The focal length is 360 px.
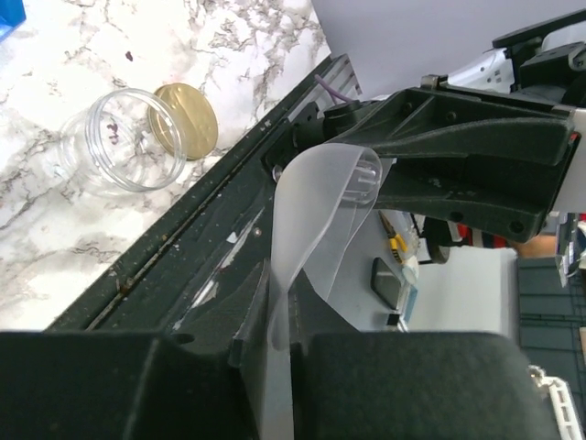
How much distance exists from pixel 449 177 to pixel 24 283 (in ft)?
1.021

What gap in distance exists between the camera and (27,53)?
0.915 ft

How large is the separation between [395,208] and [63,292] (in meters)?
0.263

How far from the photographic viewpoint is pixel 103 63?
32.9 centimetres

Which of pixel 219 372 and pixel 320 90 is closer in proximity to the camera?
pixel 219 372

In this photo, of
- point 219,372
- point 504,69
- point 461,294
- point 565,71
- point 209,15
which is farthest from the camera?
point 461,294

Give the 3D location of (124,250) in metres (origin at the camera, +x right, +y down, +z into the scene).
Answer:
(-0.158, 0.024, 0.330)

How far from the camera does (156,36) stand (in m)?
0.379

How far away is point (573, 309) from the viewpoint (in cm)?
252.4

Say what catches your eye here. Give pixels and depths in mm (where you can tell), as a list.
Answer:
- gold lid (184, 121): 389 mm
- clear open jar (119, 139)

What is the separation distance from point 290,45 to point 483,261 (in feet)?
9.568

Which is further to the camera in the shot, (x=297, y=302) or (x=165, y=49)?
(x=165, y=49)

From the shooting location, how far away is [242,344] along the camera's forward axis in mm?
78

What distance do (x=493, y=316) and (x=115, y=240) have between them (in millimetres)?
2948

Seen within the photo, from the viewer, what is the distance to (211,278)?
41.0 centimetres

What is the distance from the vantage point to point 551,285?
2694 mm

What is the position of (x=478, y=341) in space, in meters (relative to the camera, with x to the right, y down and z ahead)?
(0.018, 0.011, 0.034)

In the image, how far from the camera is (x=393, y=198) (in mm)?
212
